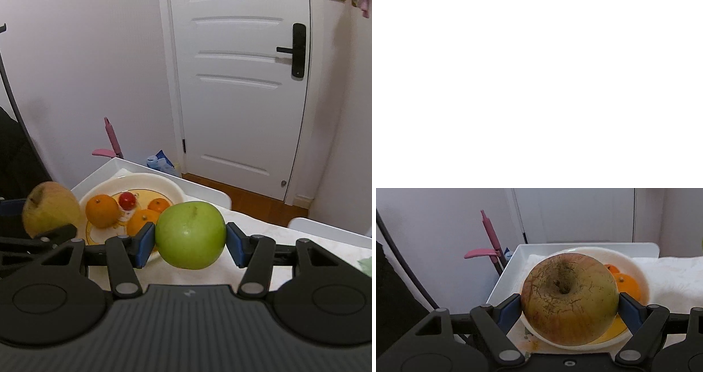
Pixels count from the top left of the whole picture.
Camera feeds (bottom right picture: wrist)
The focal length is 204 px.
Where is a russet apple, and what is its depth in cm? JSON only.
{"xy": [569, 298], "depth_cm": 12.1}
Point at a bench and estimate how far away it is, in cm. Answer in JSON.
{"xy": [682, 280], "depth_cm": 31.5}
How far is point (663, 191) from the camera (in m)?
1.110
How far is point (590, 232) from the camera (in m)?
1.355
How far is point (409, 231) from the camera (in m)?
0.530
